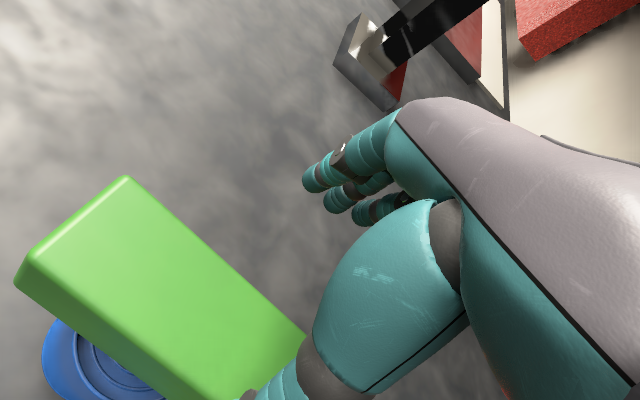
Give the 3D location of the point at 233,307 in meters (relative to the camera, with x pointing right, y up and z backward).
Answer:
(-0.038, -0.047, -0.179)

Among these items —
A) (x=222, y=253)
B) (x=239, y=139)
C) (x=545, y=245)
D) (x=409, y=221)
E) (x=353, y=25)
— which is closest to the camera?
(x=545, y=245)

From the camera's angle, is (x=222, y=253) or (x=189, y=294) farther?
(x=222, y=253)

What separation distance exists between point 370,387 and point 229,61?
15.33 inches

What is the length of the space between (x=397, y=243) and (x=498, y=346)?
0.087 feet

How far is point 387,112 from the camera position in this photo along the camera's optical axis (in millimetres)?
583

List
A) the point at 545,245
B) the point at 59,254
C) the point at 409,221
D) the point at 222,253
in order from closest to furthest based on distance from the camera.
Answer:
the point at 545,245, the point at 409,221, the point at 59,254, the point at 222,253

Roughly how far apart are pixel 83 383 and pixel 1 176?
160 mm

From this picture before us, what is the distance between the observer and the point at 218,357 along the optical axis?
0.167 meters

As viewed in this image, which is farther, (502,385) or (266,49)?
(266,49)

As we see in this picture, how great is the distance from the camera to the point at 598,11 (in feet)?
2.937

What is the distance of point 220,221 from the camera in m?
0.349

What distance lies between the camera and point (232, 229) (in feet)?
1.163

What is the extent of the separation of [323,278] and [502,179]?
0.340 metres

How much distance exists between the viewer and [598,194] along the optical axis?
60 millimetres

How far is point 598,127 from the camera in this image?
81.4 centimetres

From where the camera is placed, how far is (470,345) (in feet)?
1.714

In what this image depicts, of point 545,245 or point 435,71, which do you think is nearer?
point 545,245

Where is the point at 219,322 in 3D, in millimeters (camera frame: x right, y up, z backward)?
(-43, -52, -172)

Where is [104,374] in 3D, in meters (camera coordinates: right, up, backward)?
(-0.098, -0.079, -0.185)

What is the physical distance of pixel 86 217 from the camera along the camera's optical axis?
15.3 centimetres

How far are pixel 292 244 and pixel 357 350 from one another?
30.5cm

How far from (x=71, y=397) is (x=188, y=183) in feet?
0.562
